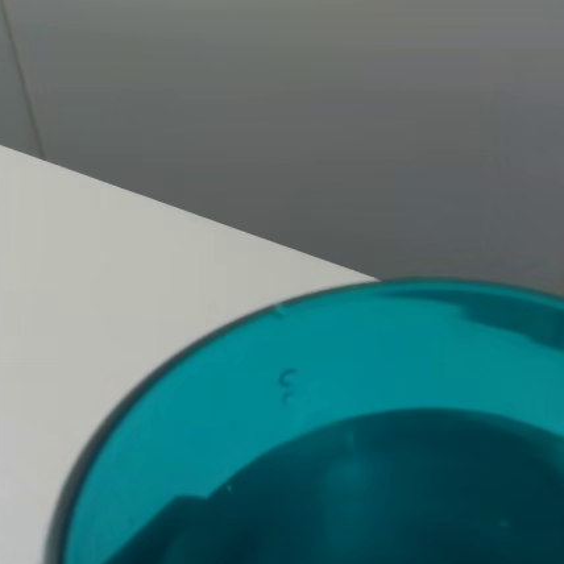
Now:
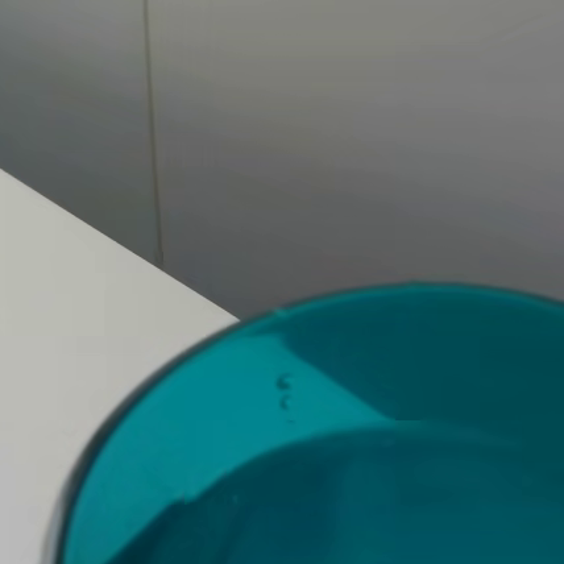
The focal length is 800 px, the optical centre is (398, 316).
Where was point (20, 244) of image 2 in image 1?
out of view
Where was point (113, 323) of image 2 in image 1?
out of view
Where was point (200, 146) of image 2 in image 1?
[63, 35]
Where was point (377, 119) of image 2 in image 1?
out of view
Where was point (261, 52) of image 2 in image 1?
out of view
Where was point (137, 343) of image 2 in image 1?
[5, 226]
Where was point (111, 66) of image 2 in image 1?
out of view
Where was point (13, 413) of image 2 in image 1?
out of view
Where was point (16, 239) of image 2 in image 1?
out of view
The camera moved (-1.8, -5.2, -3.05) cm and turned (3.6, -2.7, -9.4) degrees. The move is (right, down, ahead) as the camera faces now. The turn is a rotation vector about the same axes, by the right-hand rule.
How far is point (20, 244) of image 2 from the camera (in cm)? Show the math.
Match in image 1: out of view, so can't triangulate
Depth ≈ 41.4 cm
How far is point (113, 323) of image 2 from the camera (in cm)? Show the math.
Match in image 1: out of view, so can't triangulate
Depth ≈ 37.5 cm
